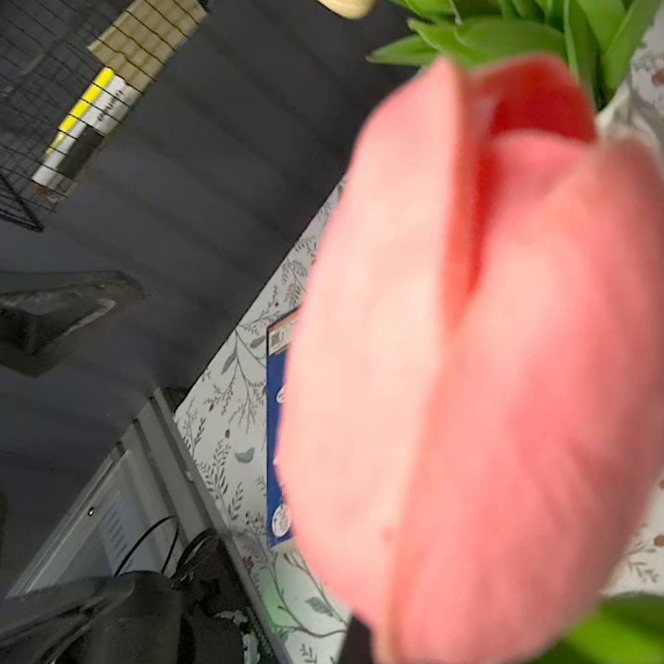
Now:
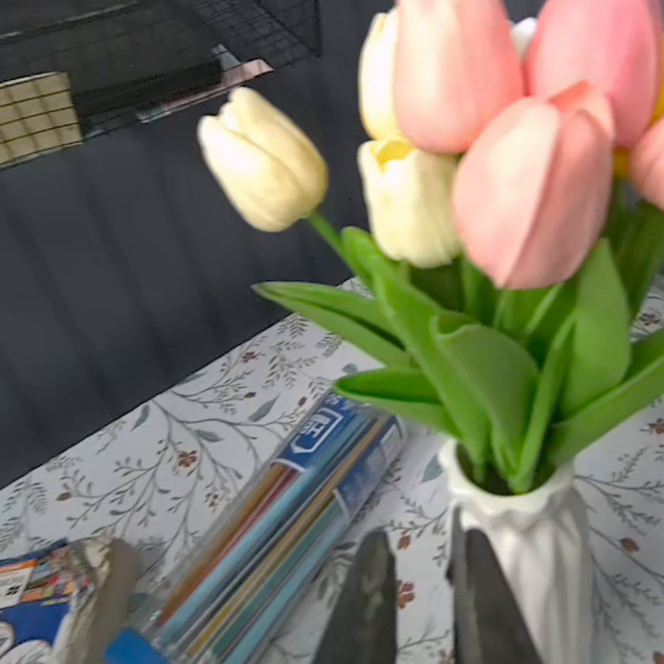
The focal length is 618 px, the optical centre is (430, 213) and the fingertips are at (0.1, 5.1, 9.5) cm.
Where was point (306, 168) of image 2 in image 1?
out of view
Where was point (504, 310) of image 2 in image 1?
[523, 2]
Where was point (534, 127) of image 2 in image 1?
out of view
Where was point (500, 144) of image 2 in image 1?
out of view
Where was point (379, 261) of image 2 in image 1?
[432, 4]
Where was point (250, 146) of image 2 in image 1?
out of view
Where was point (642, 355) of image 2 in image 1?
out of view
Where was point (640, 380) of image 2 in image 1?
[637, 4]
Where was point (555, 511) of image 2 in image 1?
[625, 118]
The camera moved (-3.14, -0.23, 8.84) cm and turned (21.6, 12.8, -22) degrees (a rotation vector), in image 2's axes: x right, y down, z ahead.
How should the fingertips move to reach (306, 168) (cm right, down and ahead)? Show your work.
Same point in image 1: out of view, so can't triangulate
Depth ~ 18.8 cm
Right of the camera = (x - centre x) * depth / focal length = (306 - 430) * 18.8 / 618 = -3.8 cm
Down from the camera = (y - centre y) * depth / focal length = (168 - 213) * 18.8 / 618 = -1.4 cm
Offset = (right, down, depth) - fingertips = (-3.8, -1.4, 18.8) - (0.1, 5.1, 9.5) = (-3.9, -6.5, 9.3) cm
Would closing now pinch that exact spot? no
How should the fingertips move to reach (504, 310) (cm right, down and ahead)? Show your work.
Same point in image 1: (523, 2)
Lens distortion: small
Corrected for the turn = (523, 2) rotated by (-21.6, -12.8, 22) degrees = (409, 260)
Disparity in x = 409 - 504 = -95 px
Pixels from centre = 409 - 430 = -21 px
Depth = (focal length * move right - pixels from centre * move ahead) / disparity = (618 * (-3.14) - (-21) * 8.84) / (-95) = (-1940.52 - (-185.64)) / (-95) = -1754.88 / (-95) = 18.5 cm
Right of the camera ~ 2.2 cm
Down from the camera ~ 2.7 cm
Offset = (right, down, depth) - fingertips = (2.2, 2.7, 18.5) - (0.1, 5.1, 9.5) = (2.1, -2.4, 9.0) cm
Would closing now pinch that exact spot? no
